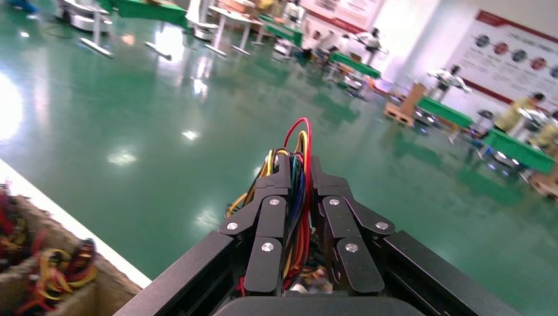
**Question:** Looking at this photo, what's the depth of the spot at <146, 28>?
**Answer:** Roughly 431.7 cm

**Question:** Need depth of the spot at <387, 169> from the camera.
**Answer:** Roughly 335.2 cm

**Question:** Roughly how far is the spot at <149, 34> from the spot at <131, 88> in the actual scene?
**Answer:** Roughly 199.2 cm

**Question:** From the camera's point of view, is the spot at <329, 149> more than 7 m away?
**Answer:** No

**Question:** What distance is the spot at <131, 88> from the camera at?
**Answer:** Roughly 261.9 cm

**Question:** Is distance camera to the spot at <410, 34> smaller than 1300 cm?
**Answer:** Yes

